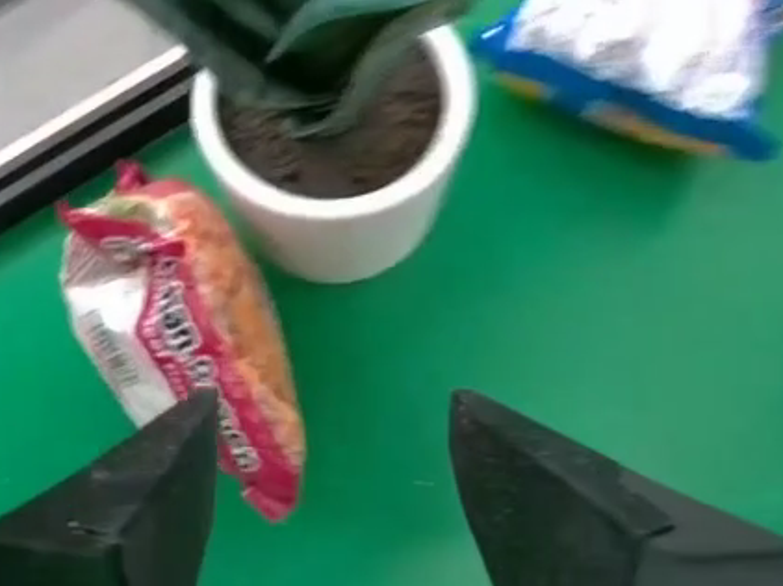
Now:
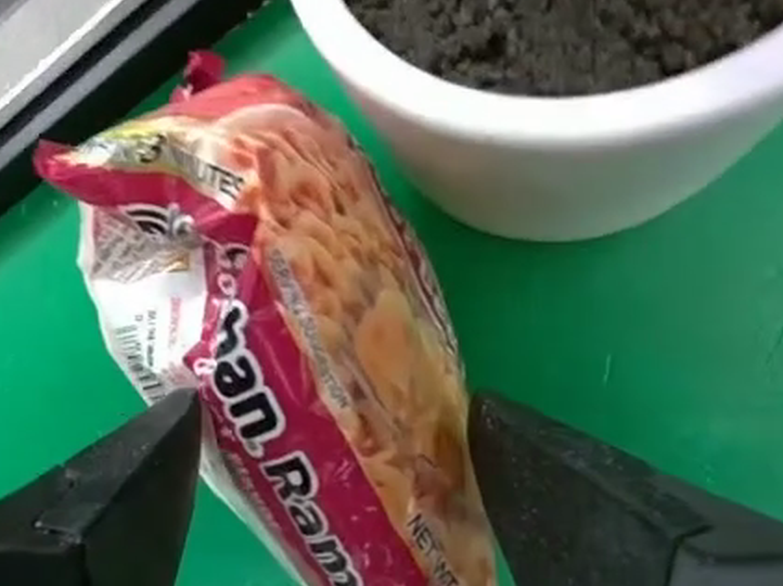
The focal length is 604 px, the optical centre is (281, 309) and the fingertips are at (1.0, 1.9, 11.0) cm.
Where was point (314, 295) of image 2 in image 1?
[215, 281]
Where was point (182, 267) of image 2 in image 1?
[130, 277]
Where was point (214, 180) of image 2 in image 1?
[165, 224]
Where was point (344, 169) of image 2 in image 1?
[224, 228]
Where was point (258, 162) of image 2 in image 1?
[189, 217]
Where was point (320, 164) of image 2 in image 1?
[214, 223]
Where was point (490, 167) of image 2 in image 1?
[300, 230]
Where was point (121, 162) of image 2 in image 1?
[114, 213]
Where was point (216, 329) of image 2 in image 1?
[158, 299]
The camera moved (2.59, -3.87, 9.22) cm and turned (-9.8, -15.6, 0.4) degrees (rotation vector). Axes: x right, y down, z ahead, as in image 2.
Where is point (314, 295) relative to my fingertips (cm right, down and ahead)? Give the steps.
In image 1: (215, 281)
Lens distortion: small
With the camera's turn undone = (215, 281) rotated by (9.8, 15.6, -0.4) degrees = (381, 174)
Shift in y = 174 - 295 = -121 px
Pixels from centre = 174 - 309 = -135 px
Depth = (focal length × move down - pixels from centre × move ahead) / shift = (604 × (-3.87) - (-135) × 9.22) / (-121) = (-2337.48 - (-1244.7)) / (-121) = -1092.78 / (-121) = 9.0 cm
Right of the camera = (x - centre x) × depth / focal length = (314 - 281) × 9.0 / 604 = 0.5 cm
Down from the camera = (y - centre y) × depth / focal length = (295 - 309) × 9.0 / 604 = -0.2 cm
Offset = (right, down, depth) - fingertips = (0.5, -0.2, 9.0) - (1.0, 1.9, 11.0) = (-0.5, -2.1, -2.0) cm
If I closed now, would that point be between the fingertips? no
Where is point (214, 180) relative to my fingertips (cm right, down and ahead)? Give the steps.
In image 1: (165, 224)
Lens distortion: small
With the camera's turn undone = (165, 224) rotated by (9.8, 15.6, -0.4) degrees = (329, 117)
Shift in x = 329 - 214 = 115 px
Pixels from centre = 329 - 281 = 48 px
Depth = (focal length × move right - pixels from centre × move ahead) / shift = (604 × 2.59 - 48 × 9.22) / 115 = (1564.36 - 442.56) / 115 = 1121.8 / 115 = 9.8 cm
Right of the camera = (x - centre x) × depth / focal length = (214 - 281) × 9.8 / 604 = -1.1 cm
Down from the camera = (y - centre y) × depth / focal length = (180 - 309) × 9.8 / 604 = -2.1 cm
Offset = (right, down, depth) - fingertips = (-1.1, -2.1, 9.8) - (1.0, 1.9, 11.0) = (-2.1, -4.0, -1.2) cm
If I closed now, would that point be between the fingertips? no
